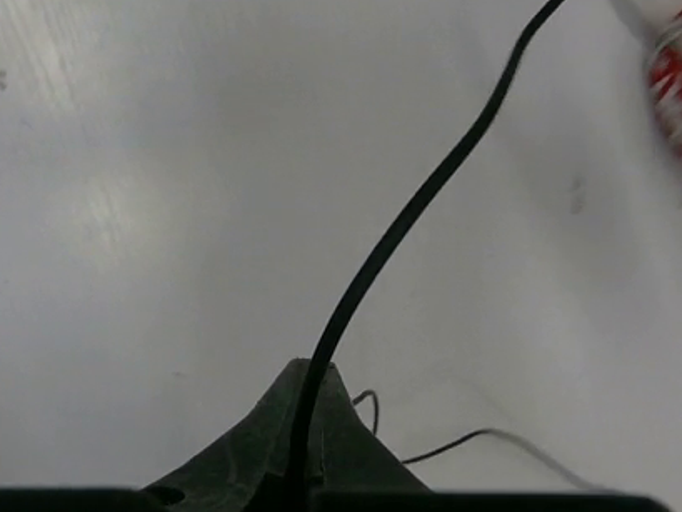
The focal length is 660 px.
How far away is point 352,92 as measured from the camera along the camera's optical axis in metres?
0.373

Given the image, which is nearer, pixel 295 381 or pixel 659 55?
pixel 295 381

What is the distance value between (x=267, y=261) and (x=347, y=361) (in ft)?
0.234

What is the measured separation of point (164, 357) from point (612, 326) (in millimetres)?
289

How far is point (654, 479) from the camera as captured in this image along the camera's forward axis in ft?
1.437

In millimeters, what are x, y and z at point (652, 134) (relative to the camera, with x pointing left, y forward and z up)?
(-213, 452, 83)

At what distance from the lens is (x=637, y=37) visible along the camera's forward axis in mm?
451

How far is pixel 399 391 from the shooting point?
14.69 inches

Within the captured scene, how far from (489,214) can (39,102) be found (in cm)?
25.5

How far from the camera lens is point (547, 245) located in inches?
16.37

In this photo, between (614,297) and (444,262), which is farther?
(614,297)

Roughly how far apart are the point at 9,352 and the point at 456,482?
25.5cm

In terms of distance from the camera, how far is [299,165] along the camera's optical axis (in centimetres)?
36.0

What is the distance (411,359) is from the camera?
377 millimetres

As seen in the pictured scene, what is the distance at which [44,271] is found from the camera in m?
0.310

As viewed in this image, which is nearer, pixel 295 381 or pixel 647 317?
pixel 295 381

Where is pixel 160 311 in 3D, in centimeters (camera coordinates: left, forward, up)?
(9.1, 32.8, -2.8)
